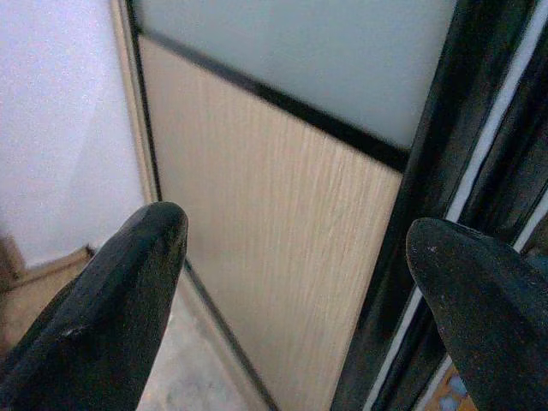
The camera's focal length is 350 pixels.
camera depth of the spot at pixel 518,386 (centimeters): 6.1
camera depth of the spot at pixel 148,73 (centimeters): 79.6
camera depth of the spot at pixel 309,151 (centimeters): 36.2
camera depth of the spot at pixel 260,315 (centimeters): 61.4
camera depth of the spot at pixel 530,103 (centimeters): 19.9
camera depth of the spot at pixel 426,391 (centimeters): 36.9
